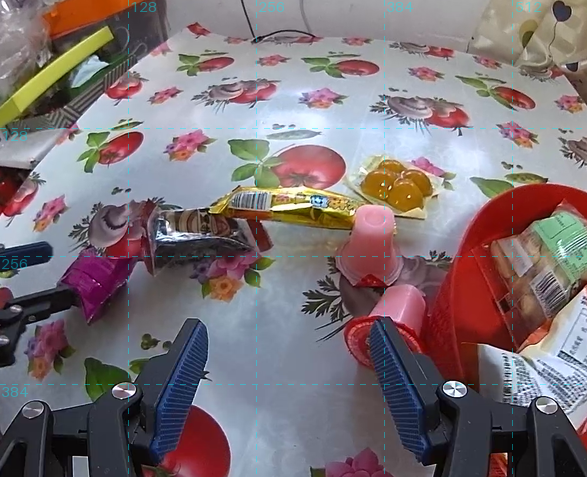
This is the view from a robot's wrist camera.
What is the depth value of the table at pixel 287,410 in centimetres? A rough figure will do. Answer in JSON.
{"value_cm": 17}
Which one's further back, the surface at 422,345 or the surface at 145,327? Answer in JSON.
{"value": "surface at 145,327"}
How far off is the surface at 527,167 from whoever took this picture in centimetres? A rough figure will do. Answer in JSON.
{"value_cm": 27}
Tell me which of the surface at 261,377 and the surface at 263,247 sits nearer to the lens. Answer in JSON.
{"value": "surface at 261,377"}
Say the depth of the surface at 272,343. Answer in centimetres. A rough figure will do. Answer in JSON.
{"value_cm": 20}
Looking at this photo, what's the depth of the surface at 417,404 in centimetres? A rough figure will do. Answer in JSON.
{"value_cm": 7}
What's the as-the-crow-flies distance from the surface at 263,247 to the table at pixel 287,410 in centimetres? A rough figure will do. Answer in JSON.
{"value_cm": 12}
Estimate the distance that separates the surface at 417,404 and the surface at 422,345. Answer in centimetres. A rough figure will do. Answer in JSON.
{"value_cm": 9}
